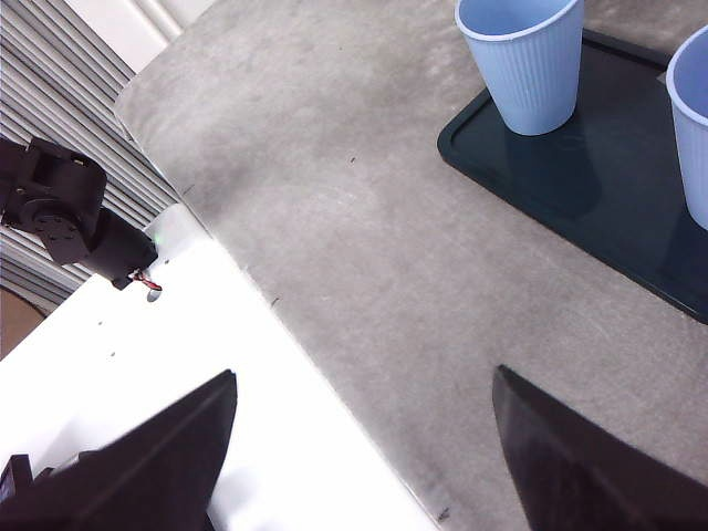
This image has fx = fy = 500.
Operator: Swinging the camera to the right, is the blue cup seen at [524, 43] lost from view later or earlier than the middle of the current shot?
Robot: Later
Operator: Were the photo reflected across its vertical midline, where would the blue cup seen at [524, 43] end up, right or left?
Robot: Left
